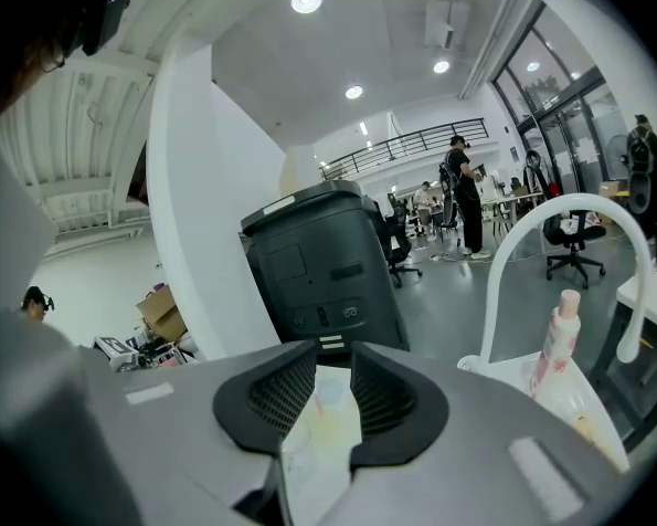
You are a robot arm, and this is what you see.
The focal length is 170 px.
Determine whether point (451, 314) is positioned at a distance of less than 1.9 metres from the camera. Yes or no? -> Yes
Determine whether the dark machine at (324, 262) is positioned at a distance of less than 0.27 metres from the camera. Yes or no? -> No
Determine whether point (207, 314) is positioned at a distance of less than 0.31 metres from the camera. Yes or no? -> No
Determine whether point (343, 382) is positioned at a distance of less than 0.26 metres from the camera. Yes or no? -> No
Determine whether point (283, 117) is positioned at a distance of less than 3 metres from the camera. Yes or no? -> No
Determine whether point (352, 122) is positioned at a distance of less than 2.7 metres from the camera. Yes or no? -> No
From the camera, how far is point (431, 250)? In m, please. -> 3.1
